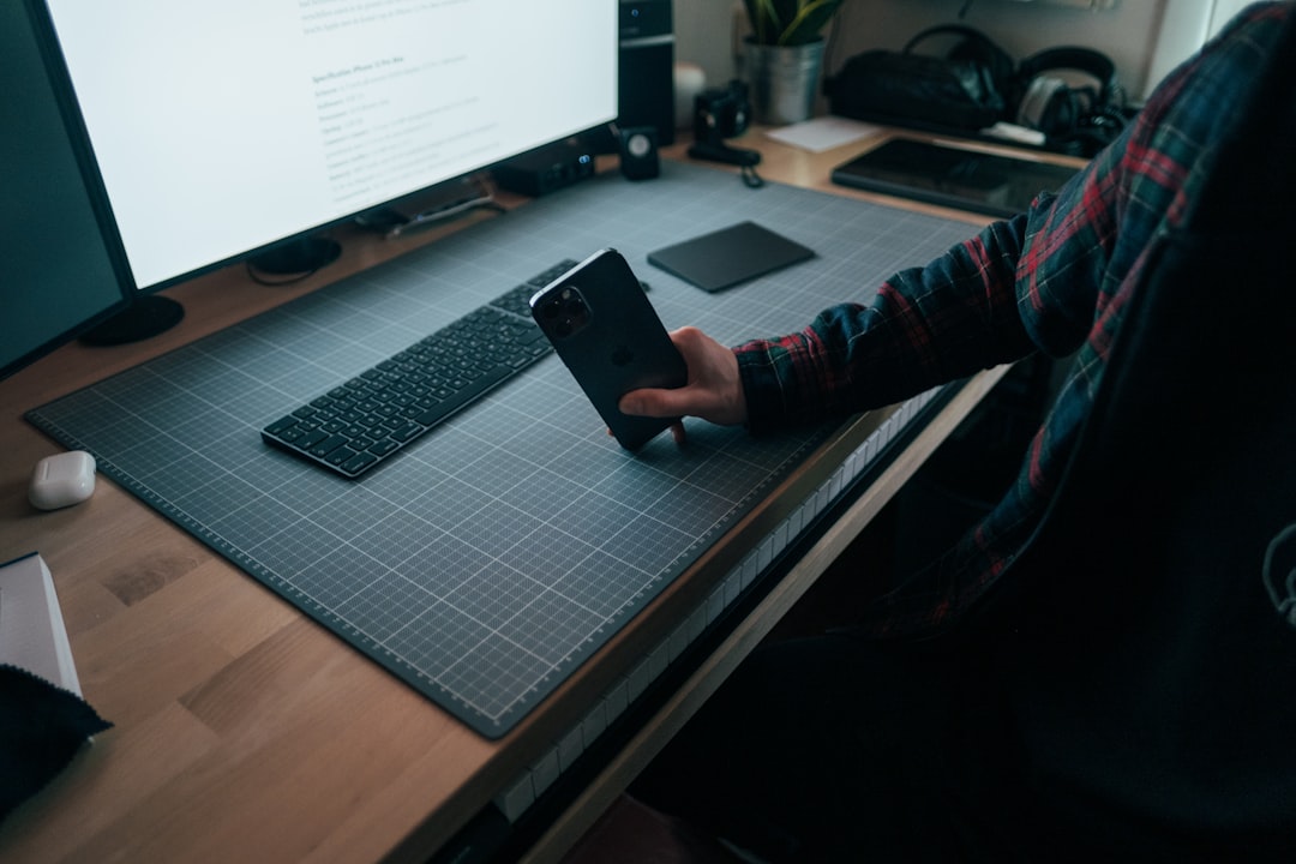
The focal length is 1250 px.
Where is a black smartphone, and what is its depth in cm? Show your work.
Position in the image: (610, 340)
Edge pixels: (576, 267), (653, 436)
Span in the image = sqrt((653 - 576)**2 + (436 - 267)**2) = 186 px
True span ~ 15.2 cm
Distance from the camera = focal length * true span / span in the image = 1250 * 15.2 / 186 = 102.2 cm
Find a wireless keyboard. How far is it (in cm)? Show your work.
Position in the image: (417, 385)
Edge pixels: (297, 455), (574, 265)
Span in the image = sqrt((574 - 297)**2 + (455 - 265)**2) = 336 px
True span ~ 29.9 cm
Distance from the camera = focal length * true span / span in the image = 1250 * 29.9 / 336 = 111.2 cm
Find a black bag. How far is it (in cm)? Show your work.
Position in the image: (925, 84)
Edge pixels: (825, 93), (1011, 77)
Span in the image = sqrt((1011 - 825)**2 + (93 - 77)**2) = 187 px
True span ~ 26.8 cm
Distance from the camera = focal length * true span / span in the image = 1250 * 26.8 / 187 = 179.1 cm
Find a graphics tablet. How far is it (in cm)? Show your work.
Position in the image: (952, 175)
Edge pixels: (838, 167), (1075, 173)
Span in the image = sqrt((1075 - 838)**2 + (173 - 167)**2) = 237 px
True span ~ 29.7 cm
Distance from the camera = focal length * true span / span in the image = 1250 * 29.7 / 237 = 156.6 cm
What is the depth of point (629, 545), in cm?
95.4
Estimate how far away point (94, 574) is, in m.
0.952
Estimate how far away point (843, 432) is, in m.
1.078
